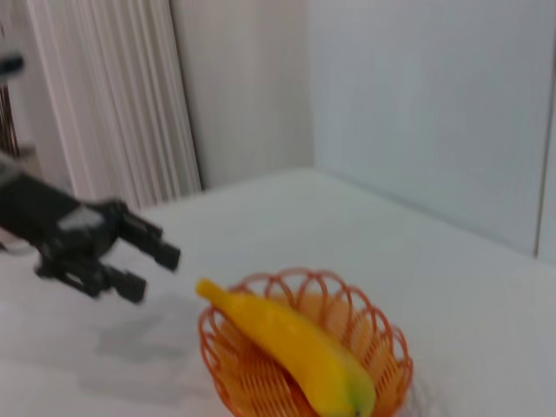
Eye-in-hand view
Input: What's the distance to the basket near (382, 343) from the camera position in inches?
Output: about 14.0 in
Input: In this picture, how far from the camera is the spot at (155, 65) in inches?
Output: about 62.9 in
Input: Does the gap between the lens and the spot at (486, 284) exceed 38 in? (Y/N)
Output: N
Input: I'd like to know the distance between the spot at (155, 65) and the basket near (382, 343). Measure in inches.
Output: about 55.9 in
Input: Tell me the distance between the spot at (486, 284) and the spot at (162, 110). Measure in inches.
Output: about 53.8 in
Input: Identify whichever of the spot at (162, 110) and the spot at (236, 120) lies farther from the camera.
Output: the spot at (162, 110)
Input: How far off is the spot at (271, 28) from whoever took this picture in inches?
Output: about 43.0 in
